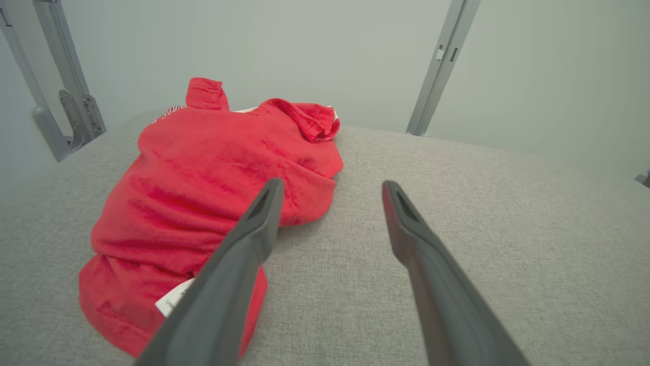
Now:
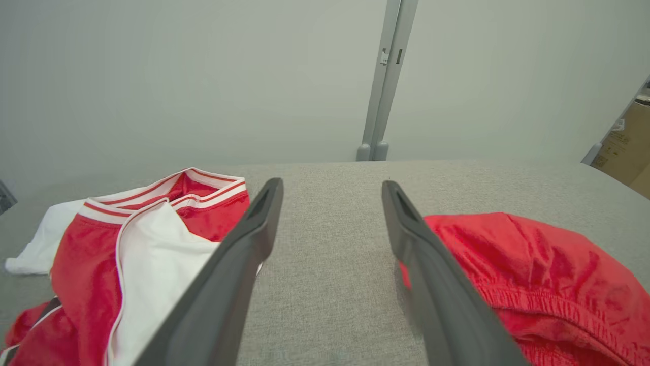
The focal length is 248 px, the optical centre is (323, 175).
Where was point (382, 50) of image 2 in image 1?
[439, 46]
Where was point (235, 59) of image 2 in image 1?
[313, 38]
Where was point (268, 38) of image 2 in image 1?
[343, 24]
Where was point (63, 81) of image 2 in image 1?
[173, 37]
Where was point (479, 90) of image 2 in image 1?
[528, 98]
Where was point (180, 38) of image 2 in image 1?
[273, 15]
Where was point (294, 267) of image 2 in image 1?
[358, 177]
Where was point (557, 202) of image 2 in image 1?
[589, 189]
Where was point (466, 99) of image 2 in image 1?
[513, 106]
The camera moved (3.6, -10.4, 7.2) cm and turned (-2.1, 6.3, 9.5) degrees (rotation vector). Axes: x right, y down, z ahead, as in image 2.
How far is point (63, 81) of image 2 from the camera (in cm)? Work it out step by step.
Same point in image 1: (173, 37)
Lens distortion: too large to triangulate
Depth ≈ 47.1 cm
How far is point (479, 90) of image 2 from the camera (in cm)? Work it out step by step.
Same point in image 1: (528, 98)
Lens distortion: too large to triangulate
Depth ≈ 68.9 cm
